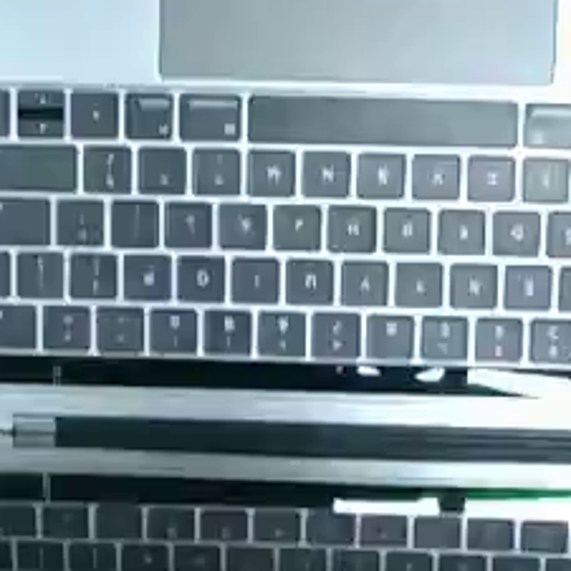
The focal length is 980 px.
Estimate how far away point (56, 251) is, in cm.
34.2
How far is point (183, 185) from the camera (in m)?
0.338
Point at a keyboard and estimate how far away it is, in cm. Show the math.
Position in the image: (162, 226)
Edge pixels: (348, 362), (355, 99)
Size in pixels = √((355 - 348)² + (362 - 99)²) = 263 px
Physical size ≈ 9.1 cm
Distance = focal length · physical size / size in pixels = 980 · 9.1 / 263 = 33.9 cm
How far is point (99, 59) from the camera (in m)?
0.336
